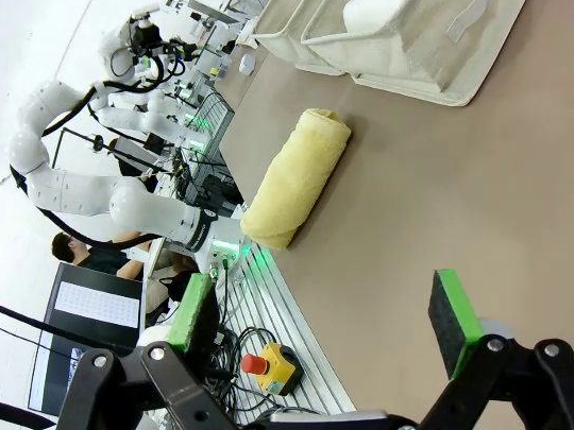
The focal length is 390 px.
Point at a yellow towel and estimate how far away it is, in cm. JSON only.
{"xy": [298, 174], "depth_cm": 54.1}
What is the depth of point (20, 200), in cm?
347.7
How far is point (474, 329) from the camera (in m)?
0.099
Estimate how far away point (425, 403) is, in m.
0.297
